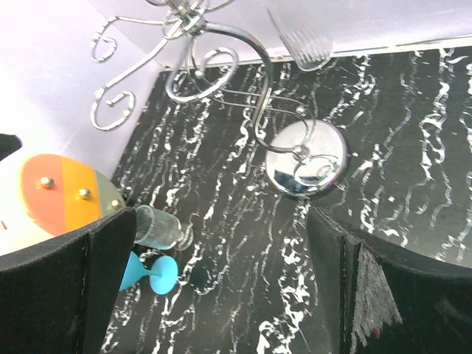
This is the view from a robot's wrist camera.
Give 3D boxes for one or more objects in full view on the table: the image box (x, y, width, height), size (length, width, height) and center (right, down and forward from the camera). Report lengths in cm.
- round silver disc: [266, 120, 81, 78]; [13.4, 13.0, 2.9]; [11.6, -2.9, 48.8] cm

